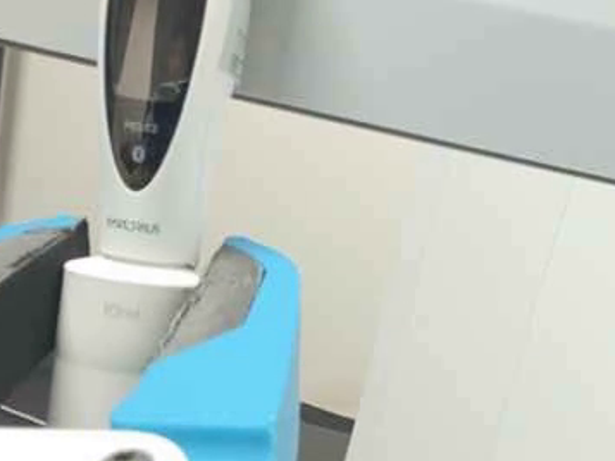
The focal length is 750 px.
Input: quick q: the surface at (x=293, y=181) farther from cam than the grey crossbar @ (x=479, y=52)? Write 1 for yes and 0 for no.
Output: 1
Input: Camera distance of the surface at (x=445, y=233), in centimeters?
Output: 42.5 centimeters, roughly.
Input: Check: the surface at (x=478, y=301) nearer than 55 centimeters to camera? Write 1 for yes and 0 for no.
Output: 1
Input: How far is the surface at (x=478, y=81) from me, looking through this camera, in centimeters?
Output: It's about 19.0 centimeters away.
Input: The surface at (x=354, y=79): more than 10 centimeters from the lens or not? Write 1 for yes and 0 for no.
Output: 1
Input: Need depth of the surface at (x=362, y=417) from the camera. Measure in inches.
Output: Approximately 19.5 inches.
